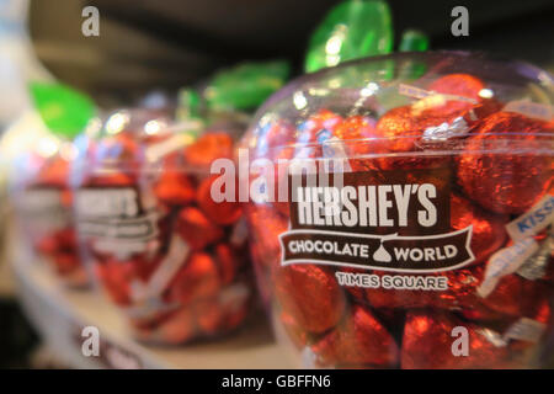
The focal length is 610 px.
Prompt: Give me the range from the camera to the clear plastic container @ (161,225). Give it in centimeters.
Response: Roughly 29.8 centimetres.

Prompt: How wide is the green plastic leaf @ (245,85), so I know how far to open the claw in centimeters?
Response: Roughly 2.4 centimetres.

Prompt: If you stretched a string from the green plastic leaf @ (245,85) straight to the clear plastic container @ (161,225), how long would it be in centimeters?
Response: Roughly 8.6 centimetres.

